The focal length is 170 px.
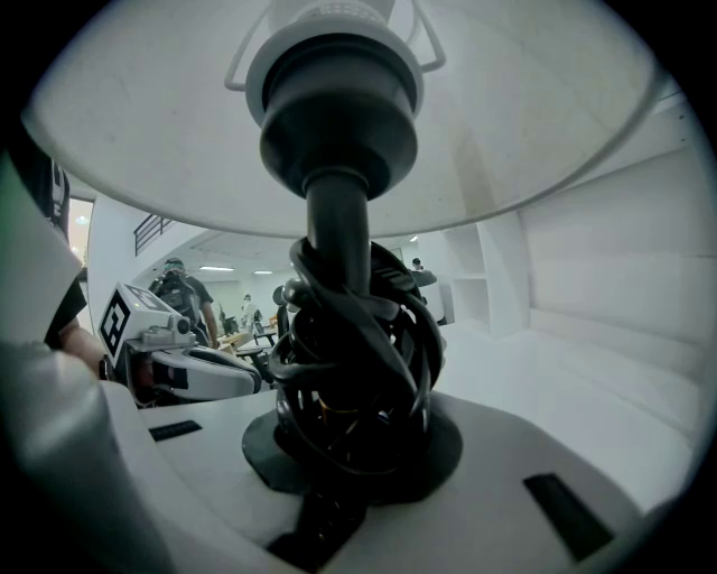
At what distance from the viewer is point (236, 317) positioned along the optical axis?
11.886 feet

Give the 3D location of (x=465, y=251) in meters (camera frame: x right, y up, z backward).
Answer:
(0.549, 0.190, -0.785)

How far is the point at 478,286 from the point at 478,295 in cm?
4.8

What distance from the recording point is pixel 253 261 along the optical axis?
3.59 metres

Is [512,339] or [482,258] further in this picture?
[482,258]

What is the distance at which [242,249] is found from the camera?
353.6 cm

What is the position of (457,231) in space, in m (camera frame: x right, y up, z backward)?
(0.506, 0.293, -0.779)

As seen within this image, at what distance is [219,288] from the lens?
3561 mm

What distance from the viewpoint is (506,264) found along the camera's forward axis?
522 millimetres

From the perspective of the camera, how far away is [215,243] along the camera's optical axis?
11.081ft

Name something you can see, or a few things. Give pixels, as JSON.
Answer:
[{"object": "black cord", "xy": [364, 349]}]

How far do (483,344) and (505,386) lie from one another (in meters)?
0.25

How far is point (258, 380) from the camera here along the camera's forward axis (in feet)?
0.44

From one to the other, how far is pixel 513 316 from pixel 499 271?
0.20 metres

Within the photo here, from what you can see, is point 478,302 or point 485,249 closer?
point 485,249

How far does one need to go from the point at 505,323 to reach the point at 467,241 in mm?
455

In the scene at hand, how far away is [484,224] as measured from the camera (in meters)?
0.51
